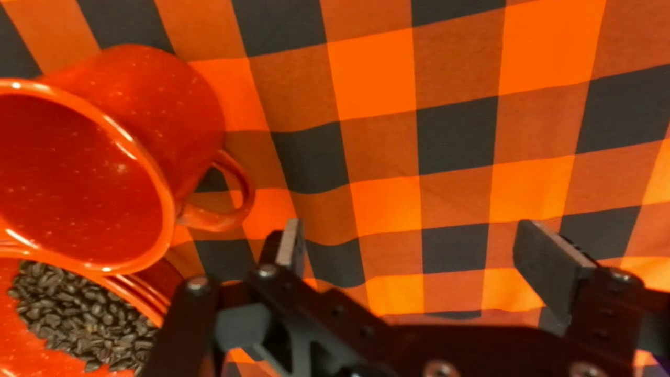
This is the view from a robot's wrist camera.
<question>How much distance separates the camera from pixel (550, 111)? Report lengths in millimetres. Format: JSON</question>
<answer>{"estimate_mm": 193}</answer>
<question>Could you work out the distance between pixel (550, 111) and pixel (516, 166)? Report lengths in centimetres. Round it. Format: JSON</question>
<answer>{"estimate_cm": 3}</answer>
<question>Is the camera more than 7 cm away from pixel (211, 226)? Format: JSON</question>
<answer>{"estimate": true}</answer>
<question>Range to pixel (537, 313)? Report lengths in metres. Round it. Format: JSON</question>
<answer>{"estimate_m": 0.27}</answer>
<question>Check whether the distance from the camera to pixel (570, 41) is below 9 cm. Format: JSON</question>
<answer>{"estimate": false}</answer>
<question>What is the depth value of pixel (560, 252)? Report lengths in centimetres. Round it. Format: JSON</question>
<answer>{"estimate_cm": 13}</answer>
